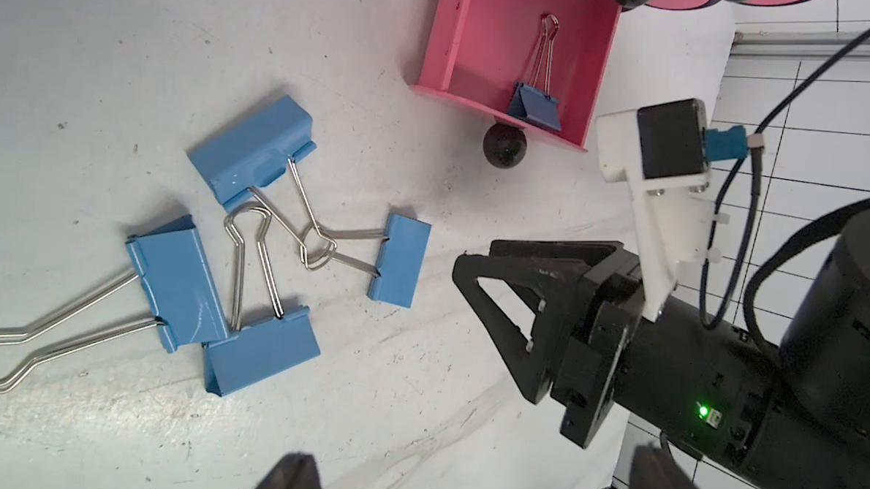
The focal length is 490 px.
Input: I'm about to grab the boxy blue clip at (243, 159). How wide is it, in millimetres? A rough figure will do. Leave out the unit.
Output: 31
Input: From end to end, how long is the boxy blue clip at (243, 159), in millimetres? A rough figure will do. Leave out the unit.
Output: 52
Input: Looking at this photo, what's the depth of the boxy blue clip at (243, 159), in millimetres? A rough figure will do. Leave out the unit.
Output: 219
